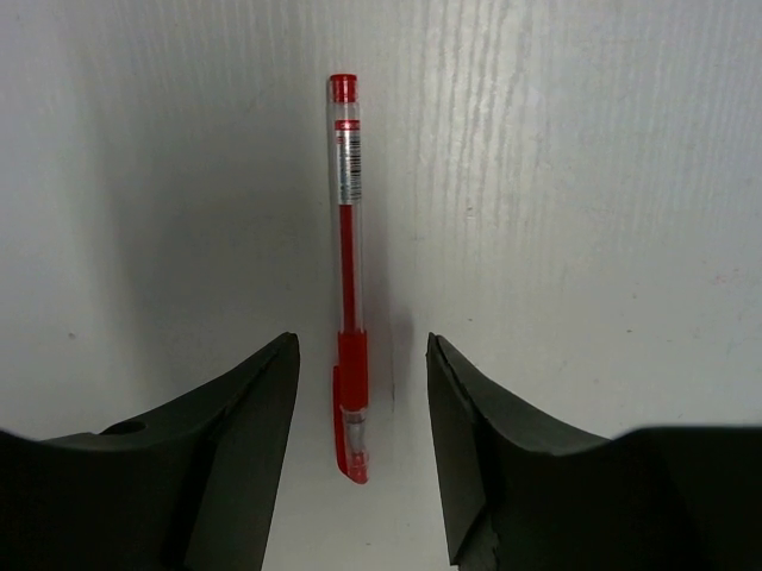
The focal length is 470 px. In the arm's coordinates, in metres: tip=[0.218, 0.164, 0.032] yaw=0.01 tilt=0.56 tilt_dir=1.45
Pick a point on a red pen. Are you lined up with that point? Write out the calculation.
Red pen: at (350, 374)
Going straight down, the gripper lands at: (359, 322)
Offset right in the picture ≈ -0.003 m
Offset up in the picture ≈ -0.019 m
Picture right, in the arm's axes = (cos(yaw), sin(yaw)) = (cos(0.01), sin(0.01)) = (1.000, 0.010)
Picture up, in the arm's axes = (-sin(yaw), cos(yaw)) = (-0.010, 1.000)
Move = offset right * picture right + offset up * picture up = -0.003 * (1.000, 0.010) + (-0.019) * (-0.010, 1.000) = (-0.003, -0.019) m
Target = tip + move = (0.218, 0.164) + (-0.003, -0.019) = (0.215, 0.145) m
Length of the move = sqrt((-0.003)^2 + (-0.019)^2) = 0.019 m
Lined up (within 0.02 m)? 0.019 < 0.02, so yes
